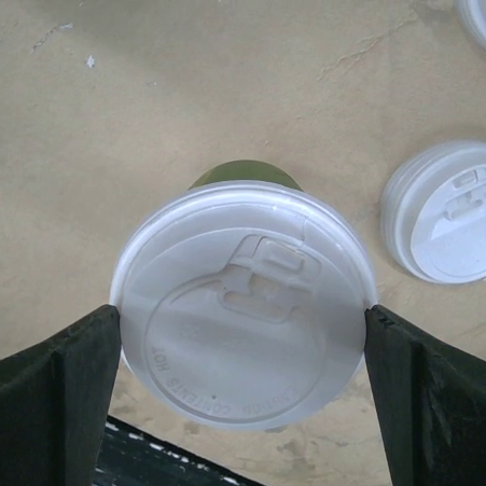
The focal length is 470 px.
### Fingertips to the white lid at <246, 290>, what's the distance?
About 0.010 metres.

